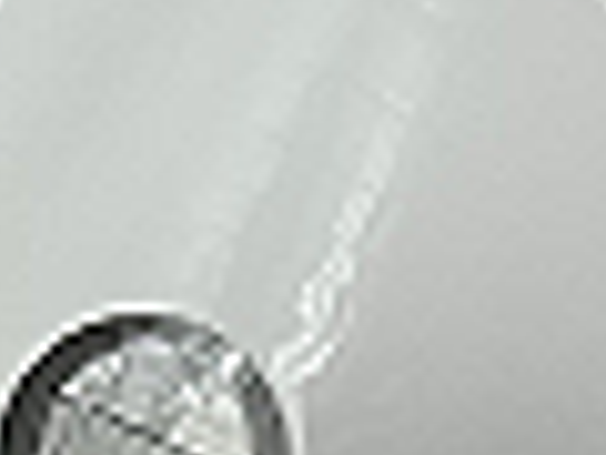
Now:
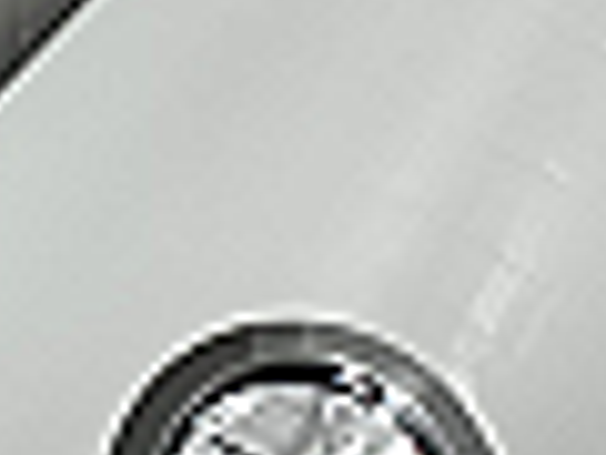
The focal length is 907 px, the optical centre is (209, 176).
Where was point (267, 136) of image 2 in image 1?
[108, 159]
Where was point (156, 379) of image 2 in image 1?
[33, 368]
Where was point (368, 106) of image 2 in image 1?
[188, 125]
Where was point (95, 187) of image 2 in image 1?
out of view
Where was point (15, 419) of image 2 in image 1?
out of view
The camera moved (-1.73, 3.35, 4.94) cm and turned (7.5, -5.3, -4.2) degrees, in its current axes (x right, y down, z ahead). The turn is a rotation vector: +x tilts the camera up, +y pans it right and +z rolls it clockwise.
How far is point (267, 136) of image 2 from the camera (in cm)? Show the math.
Match in image 1: (108, 159)
Lens distortion: small
Without the rotation = (108, 159) rotated by (-7.5, 5.3, 4.2) degrees = (189, 274)
Disparity in y = 274 - 136 = 138 px
Pixels from centre = 274 - 176 = 98 px
Depth = (focal length * move down - pixels from centre * move ahead) / disparity = (907 * 3.35 - 98 * 4.94) / 138 = (3038.45 - 484.12) / 138 = 2554.33 / 138 = 18.5 cm
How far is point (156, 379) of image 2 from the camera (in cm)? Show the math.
Match in image 1: (33, 368)
Lens distortion: small
Without the rotation = (33, 368) rotated by (-7.5, 5.3, 4.2) degrees = (96, 482)
Disparity in y = 482 - 379 = 103 px
Pixels from centre = 482 - 176 = 306 px
Depth = (focal length * move down - pixels from centre * move ahead) / disparity = (907 * 3.35 - 306 * 4.94) / 103 = (3038.45 - 1511.64) / 103 = 1526.81 / 103 = 14.8 cm
